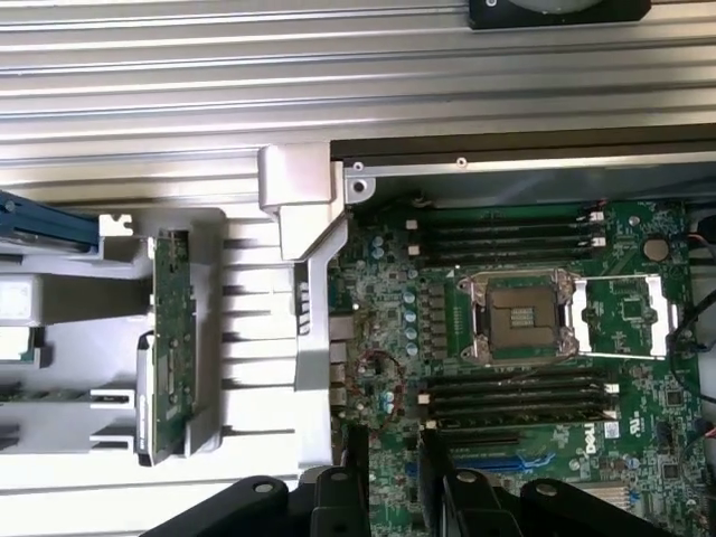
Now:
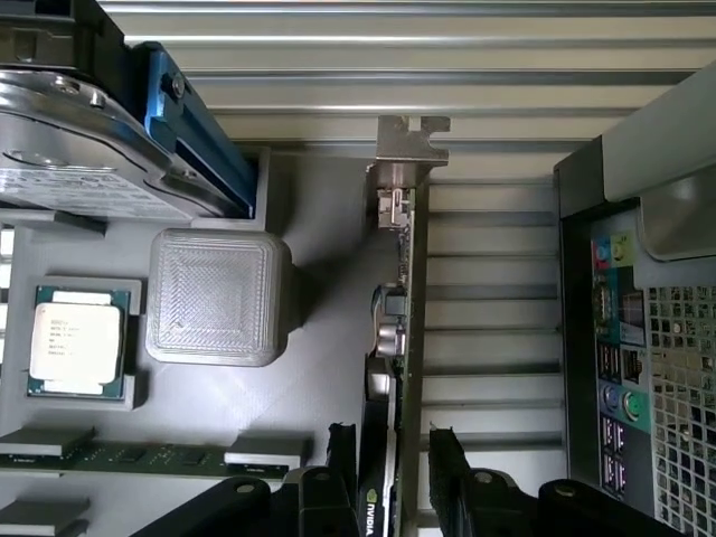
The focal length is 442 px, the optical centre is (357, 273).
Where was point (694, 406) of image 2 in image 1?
hidden
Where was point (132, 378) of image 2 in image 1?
[39, 349]
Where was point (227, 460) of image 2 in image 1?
[92, 393]
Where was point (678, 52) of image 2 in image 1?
[386, 127]
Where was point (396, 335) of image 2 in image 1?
[152, 315]
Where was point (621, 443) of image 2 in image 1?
hidden
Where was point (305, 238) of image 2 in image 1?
[145, 260]
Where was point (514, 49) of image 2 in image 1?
[278, 131]
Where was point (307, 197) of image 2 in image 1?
[145, 234]
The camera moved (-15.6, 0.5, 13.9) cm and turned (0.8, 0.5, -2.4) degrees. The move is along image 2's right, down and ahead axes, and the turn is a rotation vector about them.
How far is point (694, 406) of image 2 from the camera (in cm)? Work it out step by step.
In image 1: hidden, so can't triangulate
Estimated depth ≈ 15.8 cm
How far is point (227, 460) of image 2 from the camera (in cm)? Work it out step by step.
In image 1: (92, 393)
Lens distortion: small
Corrected for the turn = (92, 393) rotated by (-0.8, -0.5, 2.4) degrees = (81, 389)
Shift in x = 81 − 227 = -146 px
Pixels from centre = 81 − 357 = -276 px
Depth = (focal length × move right − pixels from centre × move ahead) / shift = (442 × (-15.6) − (-276) × 13.9) / (-146) = (-6895.2 − (-3836.4)) / (-146) = -3058.8 / (-146) = 21.0 cm
